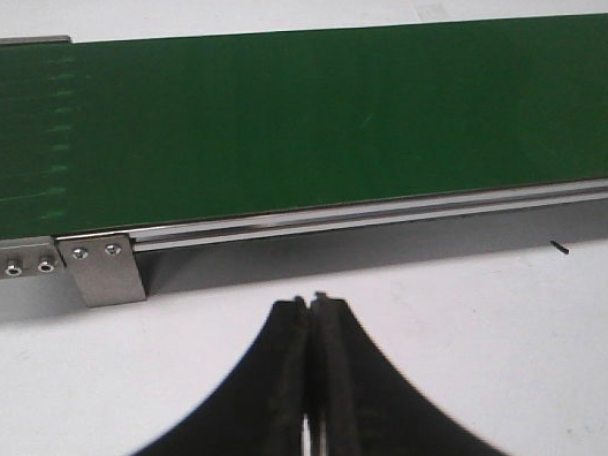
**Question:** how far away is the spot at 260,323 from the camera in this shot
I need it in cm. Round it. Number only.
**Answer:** 34

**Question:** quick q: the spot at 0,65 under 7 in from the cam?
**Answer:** no

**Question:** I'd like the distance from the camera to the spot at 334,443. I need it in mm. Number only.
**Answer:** 74

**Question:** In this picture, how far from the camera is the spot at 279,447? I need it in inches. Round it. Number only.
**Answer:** 3

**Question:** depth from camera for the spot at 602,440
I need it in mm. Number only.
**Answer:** 313

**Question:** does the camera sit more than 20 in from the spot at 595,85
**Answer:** no

